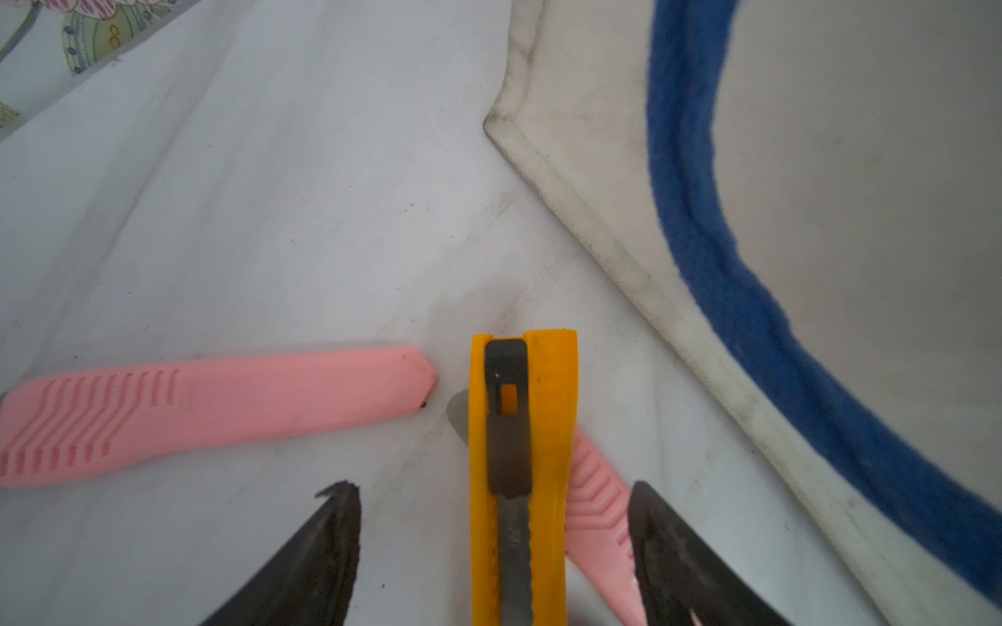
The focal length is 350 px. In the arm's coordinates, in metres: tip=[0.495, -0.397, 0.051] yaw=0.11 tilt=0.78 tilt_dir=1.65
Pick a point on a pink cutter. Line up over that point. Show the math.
Pink cutter: at (88, 422)
Where the gripper would land: (495, 497)
Gap right in the image ≈ -0.134 m
Gap up in the image ≈ 0.020 m
Image right, in the arm's axes = (cos(yaw), sin(yaw)) = (cos(0.11), sin(0.11)) = (0.994, 0.110)
Image up, in the arm's axes = (-sin(yaw), cos(yaw)) = (-0.110, 0.994)
Move = gap right · image right + gap up · image up = -0.134 · (0.994, 0.110) + 0.020 · (-0.110, 0.994) = (-0.135, 0.005) m
New position = tip + move = (0.495, -0.397) + (-0.135, 0.005) = (0.360, -0.392) m
Distance to move = √((-0.135)² + 0.005²) = 0.135 m
Lined up before moving (within 0.02 m)? 0.135 ≥ 0.02, so no
